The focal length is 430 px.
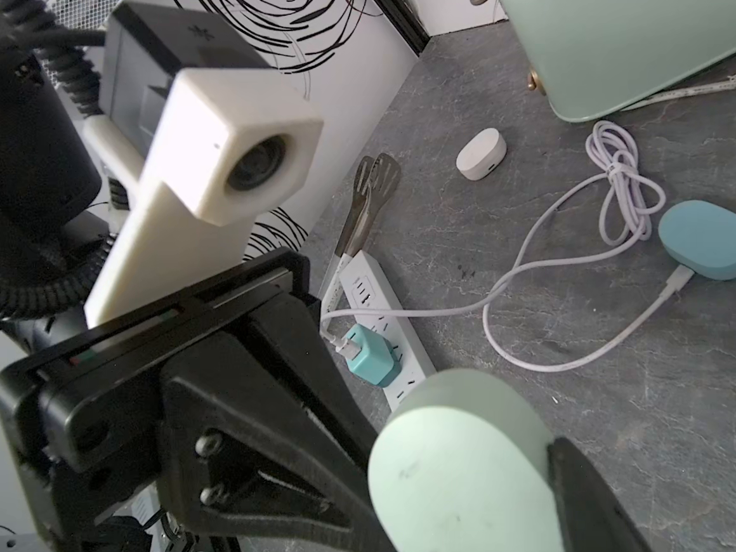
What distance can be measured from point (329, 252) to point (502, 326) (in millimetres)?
368

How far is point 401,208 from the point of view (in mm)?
540

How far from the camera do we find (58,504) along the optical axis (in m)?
0.132

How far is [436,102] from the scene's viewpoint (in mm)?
636

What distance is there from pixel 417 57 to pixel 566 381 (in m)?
0.671

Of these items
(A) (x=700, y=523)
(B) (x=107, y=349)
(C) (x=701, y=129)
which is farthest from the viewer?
(C) (x=701, y=129)

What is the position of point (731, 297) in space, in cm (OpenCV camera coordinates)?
(24.9, 1.4, 25.7)

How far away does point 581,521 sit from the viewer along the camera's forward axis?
0.066 meters

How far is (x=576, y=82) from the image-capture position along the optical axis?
0.360 metres

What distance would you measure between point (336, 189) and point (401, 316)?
1.335ft

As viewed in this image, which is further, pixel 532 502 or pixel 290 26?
pixel 290 26

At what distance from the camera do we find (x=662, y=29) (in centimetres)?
30.3

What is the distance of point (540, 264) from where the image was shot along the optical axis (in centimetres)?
37.0

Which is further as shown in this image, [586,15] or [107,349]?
[586,15]

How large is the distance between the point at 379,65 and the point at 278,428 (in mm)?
761

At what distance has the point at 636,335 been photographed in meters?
0.292

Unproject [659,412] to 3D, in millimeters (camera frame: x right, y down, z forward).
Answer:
(195, 85, 265)

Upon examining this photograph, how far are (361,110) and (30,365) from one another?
2.430ft

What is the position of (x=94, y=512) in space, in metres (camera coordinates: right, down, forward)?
(-0.074, 0.060, 0.138)

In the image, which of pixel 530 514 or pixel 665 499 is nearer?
pixel 530 514

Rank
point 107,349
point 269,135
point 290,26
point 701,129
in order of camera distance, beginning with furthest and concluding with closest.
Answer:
1. point 290,26
2. point 701,129
3. point 107,349
4. point 269,135

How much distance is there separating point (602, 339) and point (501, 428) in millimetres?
292

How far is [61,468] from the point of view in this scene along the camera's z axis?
0.422 feet
